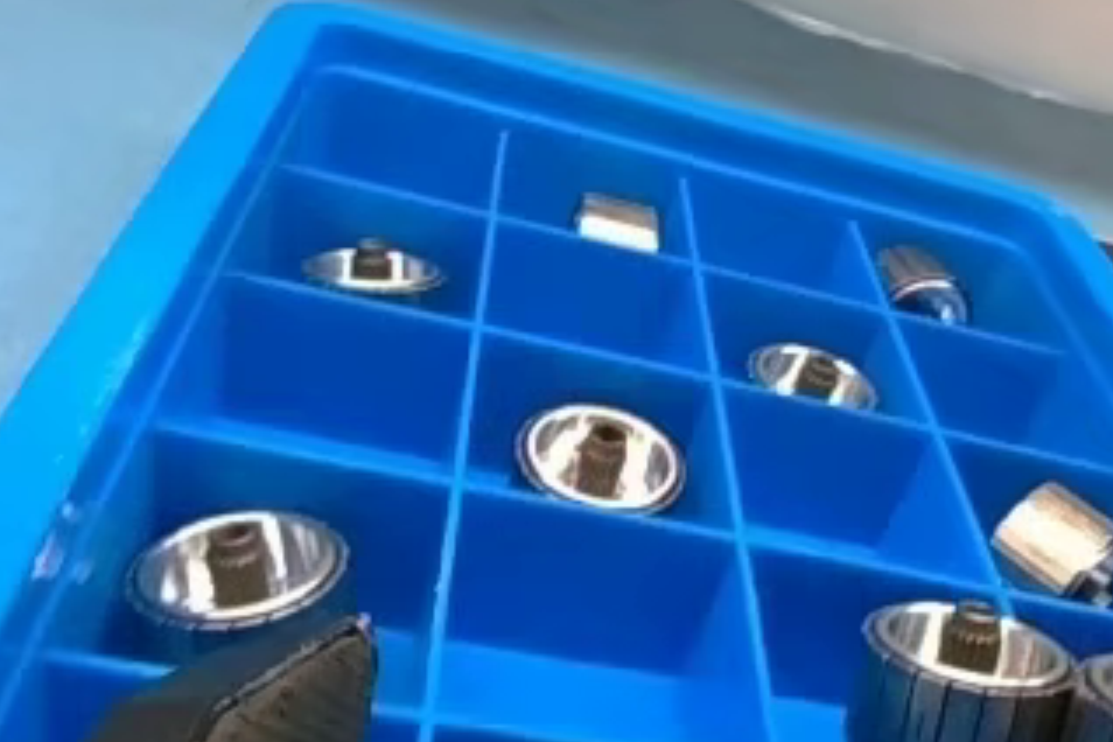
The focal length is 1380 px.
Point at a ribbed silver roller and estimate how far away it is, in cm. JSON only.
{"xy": [960, 698], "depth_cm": 22.4}
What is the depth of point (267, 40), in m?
0.320
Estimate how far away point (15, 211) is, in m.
0.334
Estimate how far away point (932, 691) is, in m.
0.225
